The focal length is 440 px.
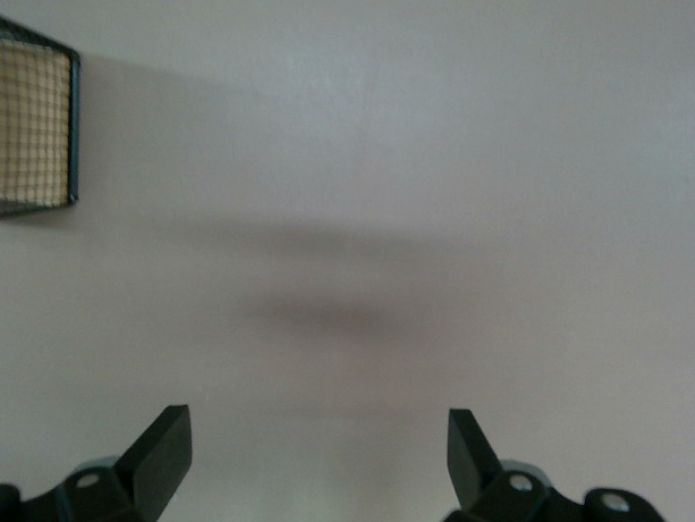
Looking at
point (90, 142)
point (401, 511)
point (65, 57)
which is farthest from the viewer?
point (401, 511)

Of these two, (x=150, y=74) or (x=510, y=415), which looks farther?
(x=510, y=415)

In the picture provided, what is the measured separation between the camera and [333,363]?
1.746 feet

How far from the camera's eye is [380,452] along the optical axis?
0.563 metres

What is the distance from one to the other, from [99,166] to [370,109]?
29.7cm

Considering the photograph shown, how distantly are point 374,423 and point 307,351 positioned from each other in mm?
130

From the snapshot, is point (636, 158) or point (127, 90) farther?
point (636, 158)

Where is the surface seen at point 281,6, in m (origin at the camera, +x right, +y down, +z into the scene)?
(-0.066, -0.258, 0.441)

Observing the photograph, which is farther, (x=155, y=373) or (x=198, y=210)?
(x=155, y=373)

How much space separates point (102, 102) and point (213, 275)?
0.700 ft

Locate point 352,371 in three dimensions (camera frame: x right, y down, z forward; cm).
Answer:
(0.6, 13.5, 53.5)

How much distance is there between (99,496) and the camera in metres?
0.102

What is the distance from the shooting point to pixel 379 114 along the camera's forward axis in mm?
467

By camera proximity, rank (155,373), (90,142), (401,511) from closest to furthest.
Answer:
(90,142) → (155,373) → (401,511)

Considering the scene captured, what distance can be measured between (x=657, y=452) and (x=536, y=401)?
19.1cm

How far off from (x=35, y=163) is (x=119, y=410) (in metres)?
0.301

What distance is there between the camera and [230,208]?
48.5cm

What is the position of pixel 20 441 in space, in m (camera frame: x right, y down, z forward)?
(-0.402, 0.223, 0.542)

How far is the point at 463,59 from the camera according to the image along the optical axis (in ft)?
1.500

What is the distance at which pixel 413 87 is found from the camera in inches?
18.20

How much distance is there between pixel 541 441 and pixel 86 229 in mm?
612

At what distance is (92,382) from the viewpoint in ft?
1.732

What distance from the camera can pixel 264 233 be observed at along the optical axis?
0.493m
